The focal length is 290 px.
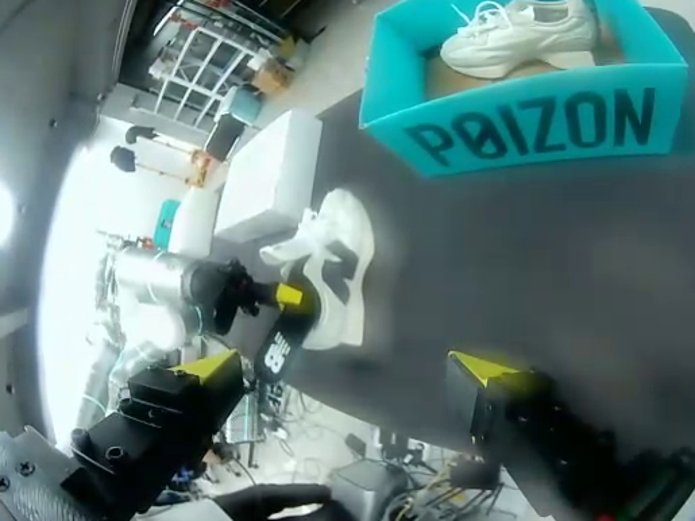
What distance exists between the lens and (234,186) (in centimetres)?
79.1

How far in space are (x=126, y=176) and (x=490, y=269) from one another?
4826mm

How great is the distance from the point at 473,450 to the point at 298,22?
5083 mm

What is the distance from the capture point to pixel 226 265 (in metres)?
0.44

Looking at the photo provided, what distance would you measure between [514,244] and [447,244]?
101 millimetres

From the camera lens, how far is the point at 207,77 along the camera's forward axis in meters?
3.17

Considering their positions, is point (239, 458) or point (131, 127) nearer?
point (239, 458)

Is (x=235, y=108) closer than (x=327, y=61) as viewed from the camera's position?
No

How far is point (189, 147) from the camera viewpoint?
13.105 ft

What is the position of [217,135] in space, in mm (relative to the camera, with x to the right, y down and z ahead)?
(-839, -799, 1578)

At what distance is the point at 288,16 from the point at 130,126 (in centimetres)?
324.9

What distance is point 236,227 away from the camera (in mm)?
738

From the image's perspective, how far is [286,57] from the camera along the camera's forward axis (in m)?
2.67

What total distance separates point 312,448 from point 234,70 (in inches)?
175.80

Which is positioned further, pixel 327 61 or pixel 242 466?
pixel 327 61

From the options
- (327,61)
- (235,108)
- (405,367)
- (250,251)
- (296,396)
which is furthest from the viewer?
(235,108)

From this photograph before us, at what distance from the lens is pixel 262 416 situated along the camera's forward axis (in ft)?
6.21

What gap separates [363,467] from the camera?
102.7 centimetres

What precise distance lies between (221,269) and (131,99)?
17.016ft

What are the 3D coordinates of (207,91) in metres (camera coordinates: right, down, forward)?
(-2.015, -2.402, 3.188)

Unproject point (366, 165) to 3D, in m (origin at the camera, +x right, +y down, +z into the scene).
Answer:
(0.038, -0.190, 0.546)

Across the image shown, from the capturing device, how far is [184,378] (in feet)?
0.24

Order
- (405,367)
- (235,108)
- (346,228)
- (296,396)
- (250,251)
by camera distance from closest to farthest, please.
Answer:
1. (405,367)
2. (346,228)
3. (250,251)
4. (296,396)
5. (235,108)
